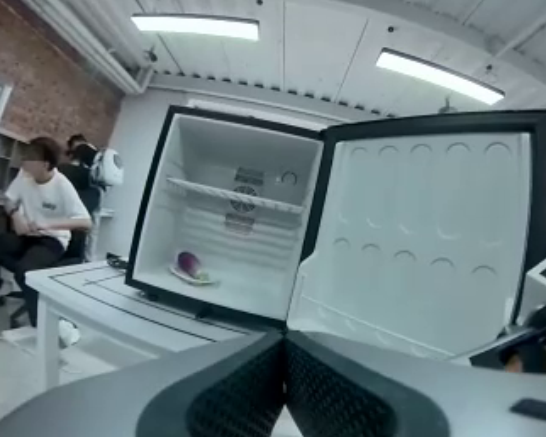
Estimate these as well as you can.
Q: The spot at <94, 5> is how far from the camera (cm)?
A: 193.5 centimetres
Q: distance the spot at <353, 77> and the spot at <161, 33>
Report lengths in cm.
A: 230.6 centimetres
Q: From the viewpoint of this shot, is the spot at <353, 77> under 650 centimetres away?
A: yes
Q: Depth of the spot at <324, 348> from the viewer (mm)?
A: 93 millimetres
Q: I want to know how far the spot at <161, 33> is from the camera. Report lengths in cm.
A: 245.0 centimetres
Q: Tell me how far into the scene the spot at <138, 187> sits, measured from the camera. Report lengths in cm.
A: 356.8 centimetres
